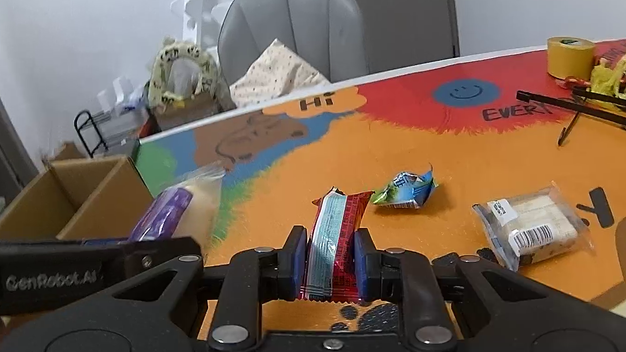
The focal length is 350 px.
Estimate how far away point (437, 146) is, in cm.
36.2
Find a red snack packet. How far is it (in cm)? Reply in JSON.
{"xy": [329, 279], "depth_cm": 11.5}
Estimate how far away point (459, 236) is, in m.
0.254
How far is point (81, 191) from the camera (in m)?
0.310
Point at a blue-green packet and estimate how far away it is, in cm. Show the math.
Pixel: (409, 189)
Opposite edges: (402, 172), (405, 207)
Span in pixels = √((405 − 402)² + (207 − 172)²) = 35 px
Physical span ≈ 3.0 cm
Distance from the camera = focal length × physical span ÷ span in pixels = 350 × 3.0 ÷ 35 = 30.0 cm
